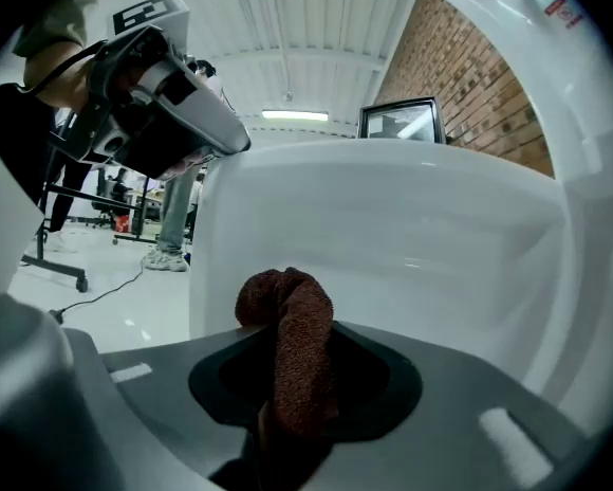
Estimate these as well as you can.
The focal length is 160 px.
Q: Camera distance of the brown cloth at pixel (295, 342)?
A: 6.1 cm.
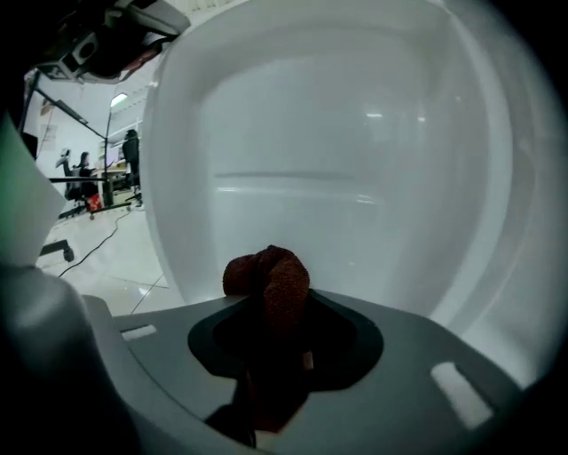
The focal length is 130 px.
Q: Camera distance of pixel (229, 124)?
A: 9.2 cm.
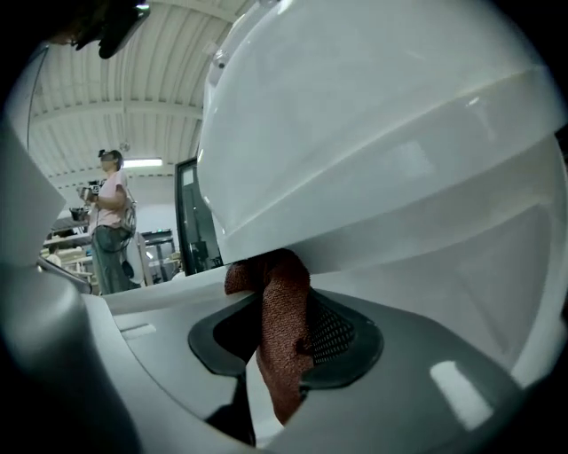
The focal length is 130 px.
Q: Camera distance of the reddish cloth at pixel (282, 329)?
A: 7.4 cm.
